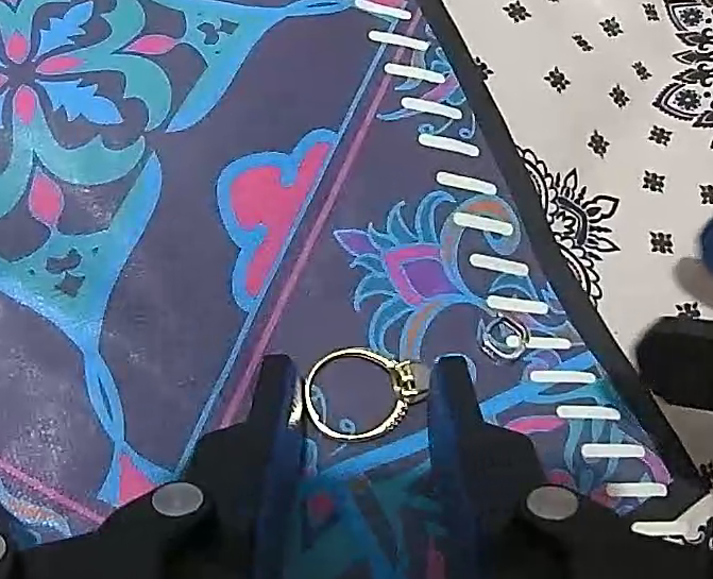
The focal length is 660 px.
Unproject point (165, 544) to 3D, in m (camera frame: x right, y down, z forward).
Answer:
(-0.023, 0.031, 0.073)

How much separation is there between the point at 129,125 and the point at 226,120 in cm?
2.1

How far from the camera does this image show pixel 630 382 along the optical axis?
0.457 ft

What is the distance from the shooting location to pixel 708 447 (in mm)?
131

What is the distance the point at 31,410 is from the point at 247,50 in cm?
9.2

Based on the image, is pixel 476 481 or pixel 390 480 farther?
pixel 390 480

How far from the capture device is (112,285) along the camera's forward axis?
0.122 metres

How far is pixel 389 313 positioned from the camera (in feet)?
0.444

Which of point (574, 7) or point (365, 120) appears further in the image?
point (574, 7)

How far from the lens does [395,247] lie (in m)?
0.140

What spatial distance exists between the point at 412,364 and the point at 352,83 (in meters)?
0.066

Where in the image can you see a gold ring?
(363,394)

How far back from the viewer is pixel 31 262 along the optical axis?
0.390ft

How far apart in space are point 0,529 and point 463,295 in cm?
10.7

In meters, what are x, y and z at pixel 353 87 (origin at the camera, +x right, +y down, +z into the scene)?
(-0.001, -0.047, 0.147)

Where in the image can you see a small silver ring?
[507, 336]

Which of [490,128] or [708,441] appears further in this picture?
[490,128]

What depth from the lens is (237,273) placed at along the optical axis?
0.128 metres

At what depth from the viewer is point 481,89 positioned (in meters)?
0.156

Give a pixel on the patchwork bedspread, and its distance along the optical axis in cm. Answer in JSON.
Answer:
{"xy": [27, 105], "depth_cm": 12.5}
